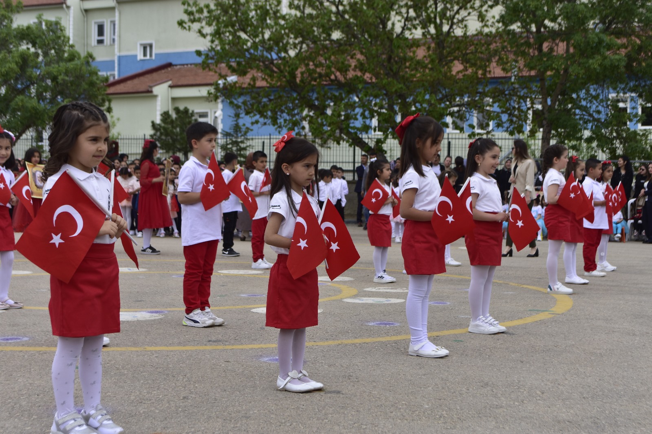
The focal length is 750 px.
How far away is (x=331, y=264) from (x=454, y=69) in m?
26.5

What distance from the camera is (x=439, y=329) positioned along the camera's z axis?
661 centimetres

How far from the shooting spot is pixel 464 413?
412 centimetres

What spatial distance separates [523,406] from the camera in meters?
4.25

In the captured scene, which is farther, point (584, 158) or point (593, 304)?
point (584, 158)

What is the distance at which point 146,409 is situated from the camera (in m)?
4.12

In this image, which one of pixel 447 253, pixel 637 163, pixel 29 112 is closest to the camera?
pixel 447 253

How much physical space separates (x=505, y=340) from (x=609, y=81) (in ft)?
56.7

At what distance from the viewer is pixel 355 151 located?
26906 mm

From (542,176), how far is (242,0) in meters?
14.7

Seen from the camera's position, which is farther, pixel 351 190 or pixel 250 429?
pixel 351 190

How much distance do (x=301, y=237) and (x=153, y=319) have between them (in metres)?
2.99

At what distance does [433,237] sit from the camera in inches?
230

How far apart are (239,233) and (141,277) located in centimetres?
869

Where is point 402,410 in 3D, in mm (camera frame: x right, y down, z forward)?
(425, 1069, 4160)

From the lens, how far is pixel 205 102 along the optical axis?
4447cm

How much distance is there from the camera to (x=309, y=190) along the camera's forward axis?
4.89 metres

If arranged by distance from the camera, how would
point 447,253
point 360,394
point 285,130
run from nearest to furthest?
point 360,394
point 447,253
point 285,130

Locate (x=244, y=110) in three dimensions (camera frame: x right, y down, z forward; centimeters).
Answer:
(-256, -335, 2366)

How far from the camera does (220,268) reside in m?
11.6

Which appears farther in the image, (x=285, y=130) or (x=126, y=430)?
(x=285, y=130)

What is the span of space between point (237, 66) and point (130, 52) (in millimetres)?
31344

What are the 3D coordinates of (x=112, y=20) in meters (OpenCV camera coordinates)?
(-14.77, -13.59, 52.09)
